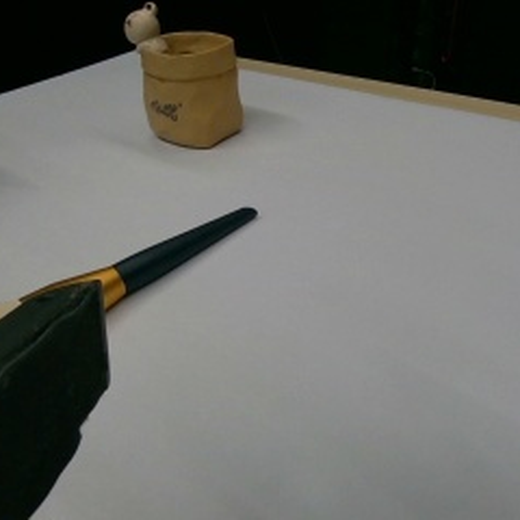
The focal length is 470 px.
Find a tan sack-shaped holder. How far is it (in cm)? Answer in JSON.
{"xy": [193, 109], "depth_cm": 37.3}
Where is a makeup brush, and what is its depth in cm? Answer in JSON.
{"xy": [124, 276], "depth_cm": 24.9}
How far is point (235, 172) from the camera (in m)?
0.361
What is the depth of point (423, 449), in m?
0.177
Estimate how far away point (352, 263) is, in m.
0.267
